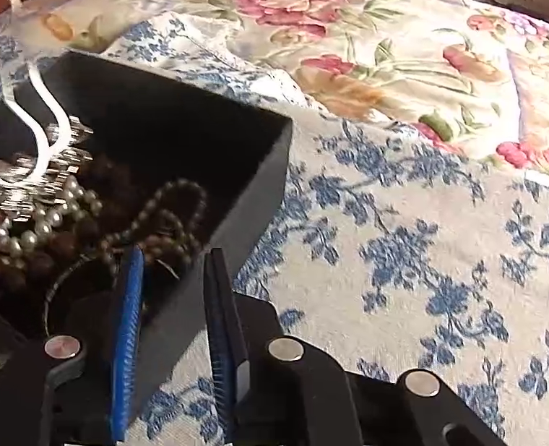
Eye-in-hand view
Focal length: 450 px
**Question:** Depth reading at the silver hair comb near x=9, y=171?
A) 14.0 cm
B) 5.0 cm
C) 7.0 cm
D) 9.9 cm
**Answer:** A

**Question:** How much distance separates the camera from the point at x=175, y=202?
A) 12.1 cm
B) 21.2 cm
C) 3.9 cm
D) 6.9 cm
**Answer:** B

**Question:** How far does the camera sit from the cloth near x=428, y=316?
A) 19.1 cm
B) 35.2 cm
C) 5.6 cm
D) 10.4 cm
**Answer:** A

**Question:** Is the point at x=303, y=100 nearer than 120 cm to the camera or not?
A) No
B) Yes
**Answer:** B

**Question:** What depth would a depth sensor at the camera report for the point at x=37, y=406?
A) 6.0 cm
B) 12.5 cm
C) 8.6 cm
**Answer:** A

**Question:** I need to know: is the point at x=291, y=363 over 15 cm from the camera?
A) Yes
B) No
**Answer:** B

